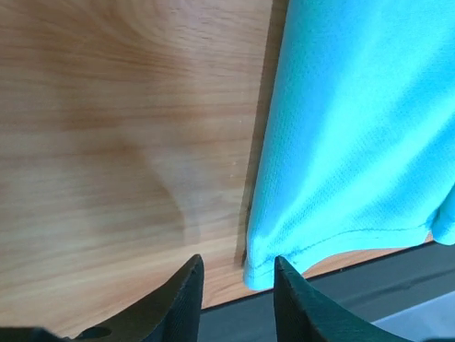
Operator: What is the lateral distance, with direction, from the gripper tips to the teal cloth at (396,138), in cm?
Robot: 6.6 centimetres right, roughly.
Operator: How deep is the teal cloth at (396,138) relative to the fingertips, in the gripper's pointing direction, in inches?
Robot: Approximately 1.6 inches.
